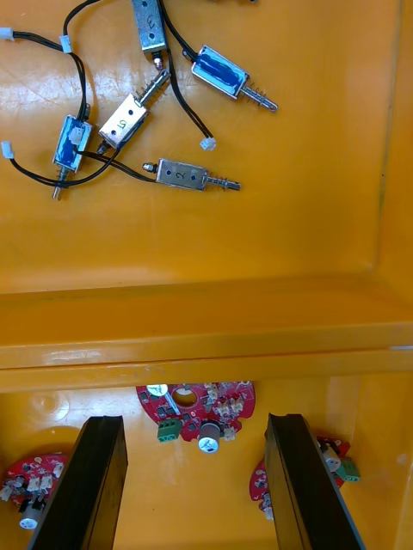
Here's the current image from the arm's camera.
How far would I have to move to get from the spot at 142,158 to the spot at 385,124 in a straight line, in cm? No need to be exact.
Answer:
About 15cm.
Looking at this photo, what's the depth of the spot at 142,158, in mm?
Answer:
About 214mm.
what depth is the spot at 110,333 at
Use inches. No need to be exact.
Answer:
About 7in.
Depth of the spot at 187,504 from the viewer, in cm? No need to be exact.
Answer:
About 30cm.
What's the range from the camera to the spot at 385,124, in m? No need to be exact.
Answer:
About 0.21m.
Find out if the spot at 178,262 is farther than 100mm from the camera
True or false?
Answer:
True.
